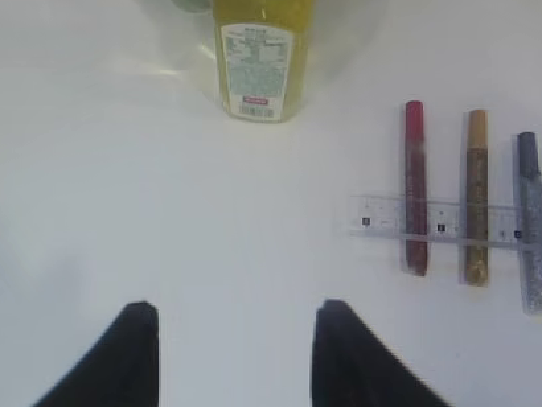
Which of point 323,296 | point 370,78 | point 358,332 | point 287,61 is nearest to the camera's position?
point 358,332

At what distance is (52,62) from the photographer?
19.80 inches

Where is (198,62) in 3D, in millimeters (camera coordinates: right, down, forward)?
(-57, -111, 505)

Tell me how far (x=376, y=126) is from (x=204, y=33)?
15.5 centimetres

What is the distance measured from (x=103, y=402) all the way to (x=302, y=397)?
0.357m

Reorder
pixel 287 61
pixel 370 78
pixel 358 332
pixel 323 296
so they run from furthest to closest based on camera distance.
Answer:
1. pixel 370 78
2. pixel 323 296
3. pixel 287 61
4. pixel 358 332

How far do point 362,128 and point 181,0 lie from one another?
0.538ft

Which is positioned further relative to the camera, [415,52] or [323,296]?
[415,52]

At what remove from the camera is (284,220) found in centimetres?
46.3

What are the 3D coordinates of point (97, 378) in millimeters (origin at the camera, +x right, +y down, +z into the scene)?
(-24, 24, 89)

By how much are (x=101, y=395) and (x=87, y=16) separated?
0.485m

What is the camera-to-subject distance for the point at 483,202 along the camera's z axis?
1.516 feet

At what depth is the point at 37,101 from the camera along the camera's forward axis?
491 mm

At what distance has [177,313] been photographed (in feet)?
1.442

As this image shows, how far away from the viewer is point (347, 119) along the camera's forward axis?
1.613 ft

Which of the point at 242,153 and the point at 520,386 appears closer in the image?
the point at 520,386

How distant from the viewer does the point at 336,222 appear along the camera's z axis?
464mm

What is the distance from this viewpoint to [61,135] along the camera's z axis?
0.482 m

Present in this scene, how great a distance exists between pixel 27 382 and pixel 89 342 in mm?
46

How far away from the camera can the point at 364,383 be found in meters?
0.090

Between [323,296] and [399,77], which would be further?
[399,77]

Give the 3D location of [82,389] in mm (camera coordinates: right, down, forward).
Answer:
(-25, 25, 86)
